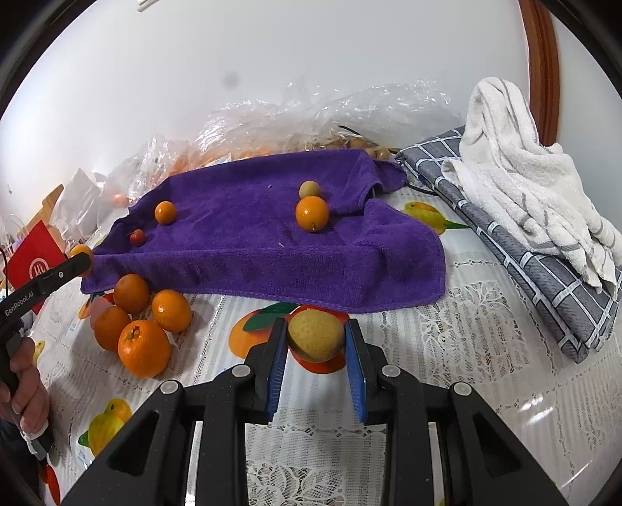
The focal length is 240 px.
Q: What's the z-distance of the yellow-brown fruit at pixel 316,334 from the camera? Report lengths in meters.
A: 0.100m
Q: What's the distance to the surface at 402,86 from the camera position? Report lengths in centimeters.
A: 23.3cm
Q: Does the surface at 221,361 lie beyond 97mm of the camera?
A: yes
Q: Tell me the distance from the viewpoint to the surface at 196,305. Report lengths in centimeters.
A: 17.8cm
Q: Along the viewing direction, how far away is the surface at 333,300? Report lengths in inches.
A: 6.2in
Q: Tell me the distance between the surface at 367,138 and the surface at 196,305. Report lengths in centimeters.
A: 32.9cm
